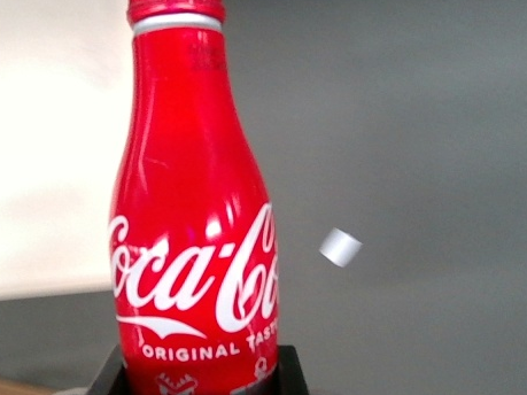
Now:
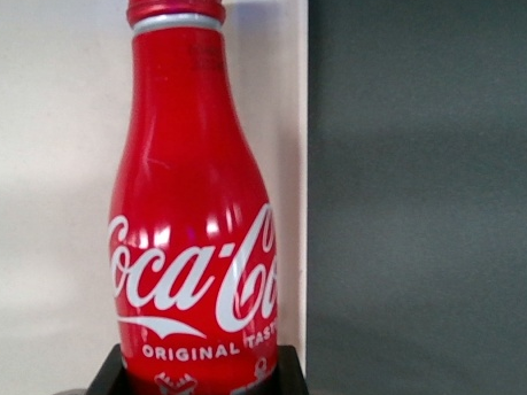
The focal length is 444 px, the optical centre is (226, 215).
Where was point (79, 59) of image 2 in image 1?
[34, 37]
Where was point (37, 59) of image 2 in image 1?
[13, 39]
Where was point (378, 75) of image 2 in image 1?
hidden
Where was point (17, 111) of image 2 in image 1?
[7, 66]
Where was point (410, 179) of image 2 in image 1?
hidden
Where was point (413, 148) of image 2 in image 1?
hidden
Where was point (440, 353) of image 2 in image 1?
hidden
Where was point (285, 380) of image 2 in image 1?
on the gripper
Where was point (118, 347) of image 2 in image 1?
on the gripper
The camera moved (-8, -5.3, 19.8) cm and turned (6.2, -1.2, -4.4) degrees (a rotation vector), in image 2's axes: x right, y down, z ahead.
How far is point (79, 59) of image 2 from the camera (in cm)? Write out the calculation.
In image 1: (34, 37)
Lens distortion: small
With the camera's turn undone = (34, 37) rotated by (-6.2, 1.2, 4.4) degrees = (64, 79)
Parallax in y = 79 - 59 = 20 px
Pixels from centre = 79 - 215 = -136 px
Depth = (focal length * move down - pixels from centre * move ahead) / parallax = (444 * (-5.3) - (-136) * 19.8) / 20 = (-2353.2 - (-2692.8)) / 20 = 339.6 / 20 = 17.0 cm
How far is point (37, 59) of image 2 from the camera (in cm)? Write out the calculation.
In image 1: (13, 39)
Lens distortion: small
With the camera's turn undone = (13, 39) rotated by (-6.2, 1.2, 4.4) degrees = (44, 79)
Parallax in y = 79 - 59 = 20 px
Pixels from centre = 79 - 215 = -136 px
Depth = (focal length * move down - pixels from centre * move ahead) / parallax = (444 * (-5.3) - (-136) * 19.8) / 20 = (-2353.2 - (-2692.8)) / 20 = 339.6 / 20 = 17.0 cm
